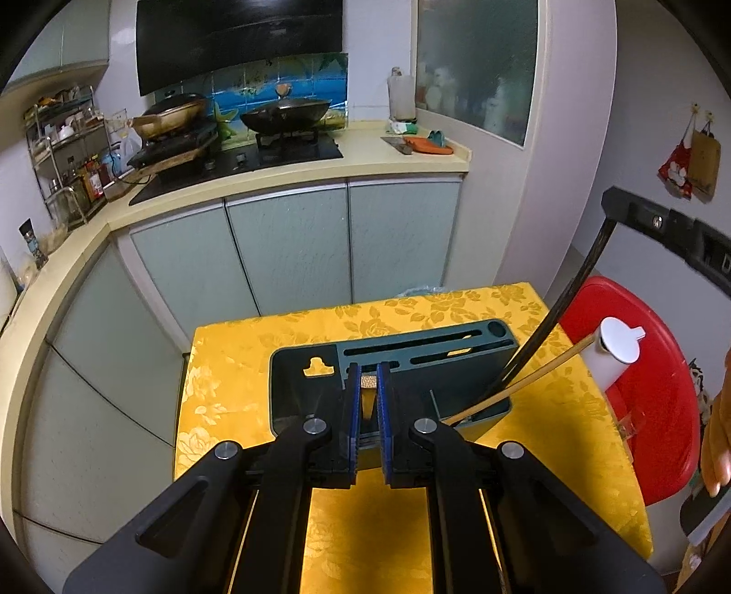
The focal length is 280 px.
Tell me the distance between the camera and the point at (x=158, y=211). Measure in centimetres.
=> 64
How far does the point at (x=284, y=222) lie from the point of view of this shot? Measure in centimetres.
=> 80
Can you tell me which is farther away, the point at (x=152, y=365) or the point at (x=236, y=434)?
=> point at (x=152, y=365)
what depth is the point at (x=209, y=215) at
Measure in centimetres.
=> 71
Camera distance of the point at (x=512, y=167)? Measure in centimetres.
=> 60
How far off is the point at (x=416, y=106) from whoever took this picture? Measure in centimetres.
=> 103
